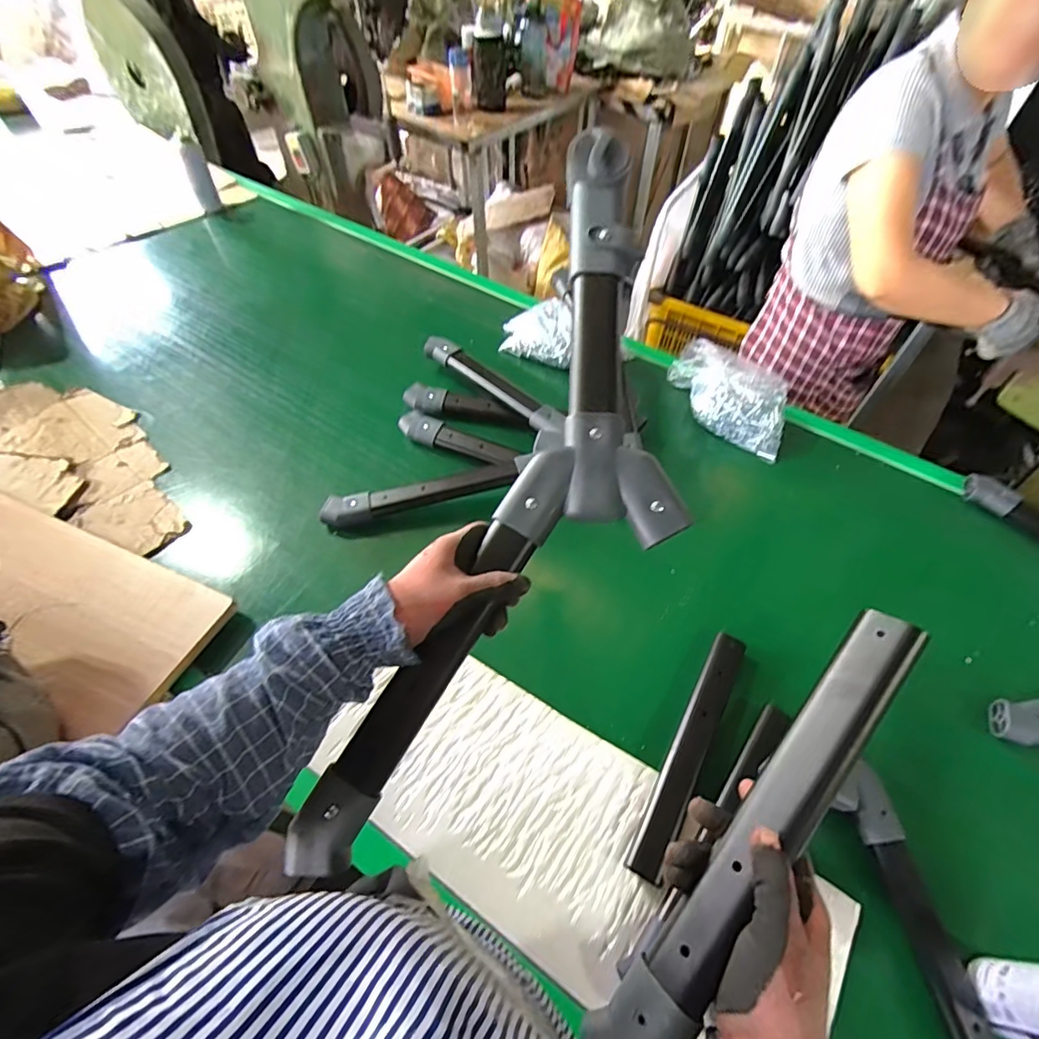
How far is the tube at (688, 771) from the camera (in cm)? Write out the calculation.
Endpoints: (734, 637), (640, 877)
True span ≈ 33.0 cm
Span in pixels = √((734 - 640)² + (877 - 637)²) = 258 px
Focal length ≈ 510 px
Depth = focal length · true span / span in pixels = 510 · 33.0 / 258 = 65.2 cm
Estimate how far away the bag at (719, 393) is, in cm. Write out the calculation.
Endpoints: (670, 365), (784, 427)
True span ≈ 25.5 cm
Span in pixels = √((784 - 670)² + (427 - 365)²) = 130 px
Depth = focal length · true span / span in pixels = 510 · 25.5 / 130 = 100.0 cm
